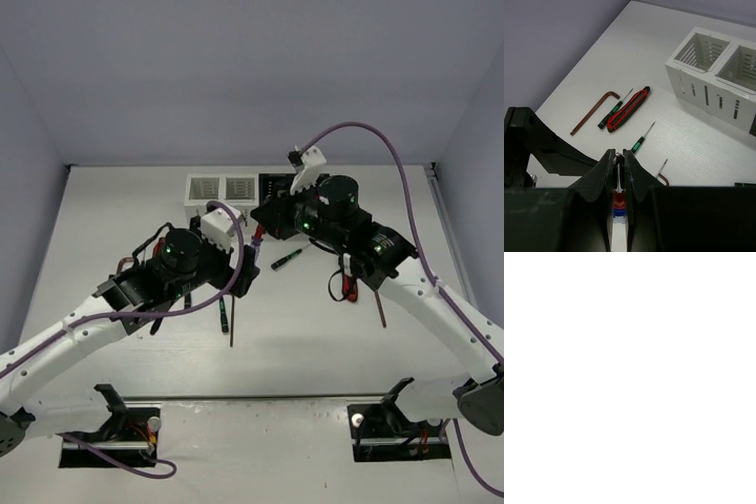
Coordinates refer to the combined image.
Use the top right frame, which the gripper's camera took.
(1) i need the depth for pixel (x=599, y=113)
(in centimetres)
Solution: 59.7 cm
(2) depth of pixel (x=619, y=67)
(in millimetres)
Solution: 644 mm
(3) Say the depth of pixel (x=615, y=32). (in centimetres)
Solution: 71.8 cm
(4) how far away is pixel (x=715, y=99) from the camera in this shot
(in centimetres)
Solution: 41.0 cm
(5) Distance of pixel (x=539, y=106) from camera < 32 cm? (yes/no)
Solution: No
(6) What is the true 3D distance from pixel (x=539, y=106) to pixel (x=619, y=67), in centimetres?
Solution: 33.0 cm
